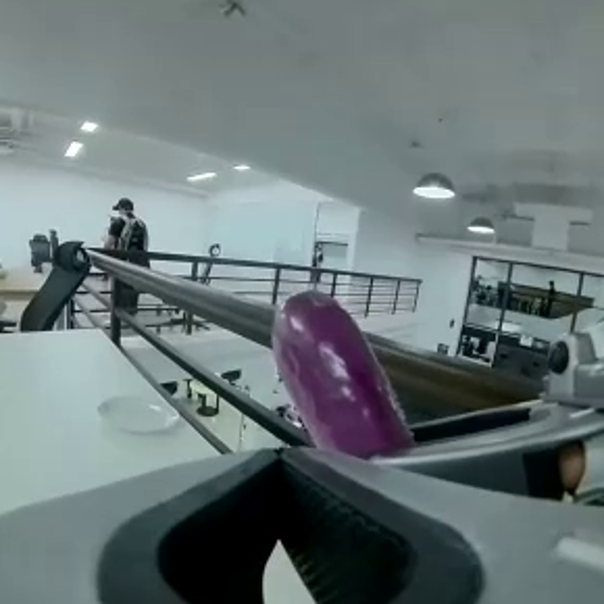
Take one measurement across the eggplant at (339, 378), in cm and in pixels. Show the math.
Physical size ≈ 4.7 cm
Edges: (292, 402), (376, 360)
Size in pixels = √((376 − 292)² + (402 − 360)²) = 94 px
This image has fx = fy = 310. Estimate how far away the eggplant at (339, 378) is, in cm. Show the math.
Depth = focal length × physical size / size in pixels = 310 × 4.7 / 94 = 15.5 cm
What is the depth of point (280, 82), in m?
3.31
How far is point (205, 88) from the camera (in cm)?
286.8
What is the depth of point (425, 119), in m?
3.79
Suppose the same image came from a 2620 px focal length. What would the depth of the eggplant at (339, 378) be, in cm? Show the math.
Depth = focal length × physical size / size in pixels = 2620 × 4.7 / 94 = 131.0 cm
